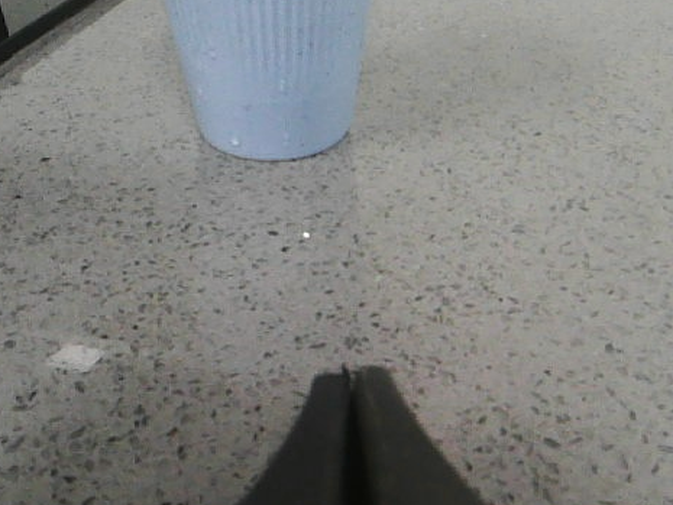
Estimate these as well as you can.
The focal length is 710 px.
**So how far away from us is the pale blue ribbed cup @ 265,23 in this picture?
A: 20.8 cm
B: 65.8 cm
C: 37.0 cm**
A

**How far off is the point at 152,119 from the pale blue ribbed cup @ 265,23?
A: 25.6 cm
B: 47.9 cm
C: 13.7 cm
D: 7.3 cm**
D

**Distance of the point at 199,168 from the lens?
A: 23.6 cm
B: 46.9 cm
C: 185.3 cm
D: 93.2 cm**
A

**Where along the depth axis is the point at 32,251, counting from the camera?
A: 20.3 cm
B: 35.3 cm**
A

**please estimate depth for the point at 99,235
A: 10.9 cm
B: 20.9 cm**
B

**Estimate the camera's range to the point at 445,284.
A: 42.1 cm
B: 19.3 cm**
B

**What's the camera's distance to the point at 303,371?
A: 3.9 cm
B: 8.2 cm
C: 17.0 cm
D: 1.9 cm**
C

